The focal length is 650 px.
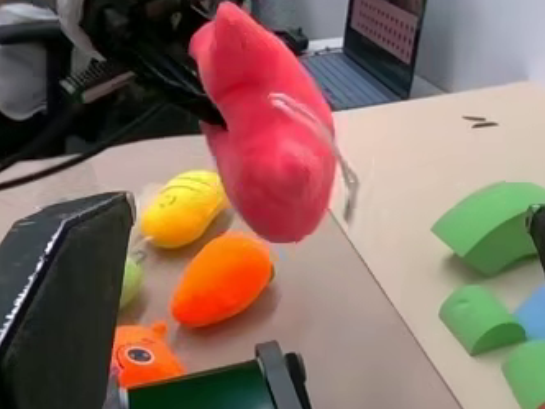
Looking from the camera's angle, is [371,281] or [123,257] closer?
[123,257]

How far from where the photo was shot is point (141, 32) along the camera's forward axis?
1.032 feet

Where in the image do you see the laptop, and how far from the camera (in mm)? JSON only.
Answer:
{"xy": [388, 9], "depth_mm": 1130}

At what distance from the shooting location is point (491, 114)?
2.762 ft

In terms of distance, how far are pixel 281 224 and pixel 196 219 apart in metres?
0.31

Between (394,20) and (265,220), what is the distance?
918mm

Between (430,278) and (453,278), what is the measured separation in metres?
0.02

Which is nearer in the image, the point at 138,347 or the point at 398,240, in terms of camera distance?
the point at 138,347

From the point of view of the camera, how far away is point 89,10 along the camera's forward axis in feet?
1.04

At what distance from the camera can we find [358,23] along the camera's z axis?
4.080 ft

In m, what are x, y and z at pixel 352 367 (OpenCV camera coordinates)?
(0.057, 0.115, 0.466)

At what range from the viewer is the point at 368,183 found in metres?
0.70

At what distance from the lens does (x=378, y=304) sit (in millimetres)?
524

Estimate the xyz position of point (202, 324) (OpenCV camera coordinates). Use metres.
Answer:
(-0.052, 0.089, 0.490)

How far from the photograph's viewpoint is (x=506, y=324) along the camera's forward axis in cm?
46.6

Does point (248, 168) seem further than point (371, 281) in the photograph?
No

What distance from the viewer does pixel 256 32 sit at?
0.869ft

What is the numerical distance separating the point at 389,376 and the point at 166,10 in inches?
11.41
